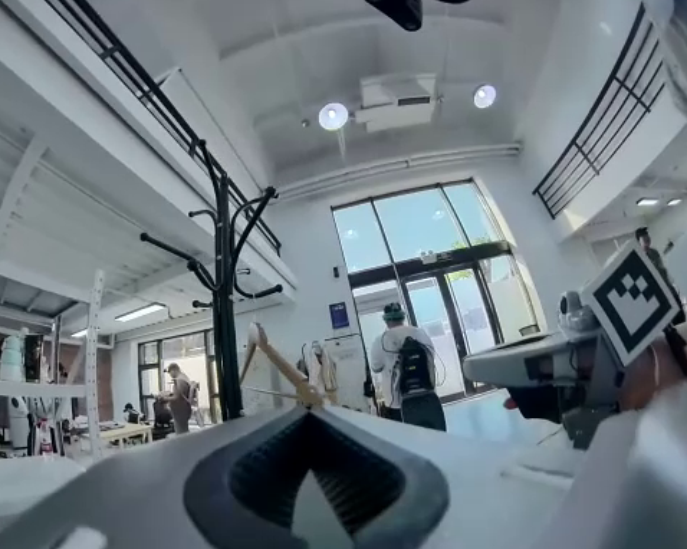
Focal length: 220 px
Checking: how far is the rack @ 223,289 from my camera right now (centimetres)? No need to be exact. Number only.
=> 42
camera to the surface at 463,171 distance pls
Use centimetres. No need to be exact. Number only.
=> 450
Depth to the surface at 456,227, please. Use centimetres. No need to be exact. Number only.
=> 435
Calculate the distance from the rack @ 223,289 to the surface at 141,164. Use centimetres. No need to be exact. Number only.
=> 131
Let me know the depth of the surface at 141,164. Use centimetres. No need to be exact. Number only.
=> 93
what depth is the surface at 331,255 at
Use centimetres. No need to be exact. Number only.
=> 412
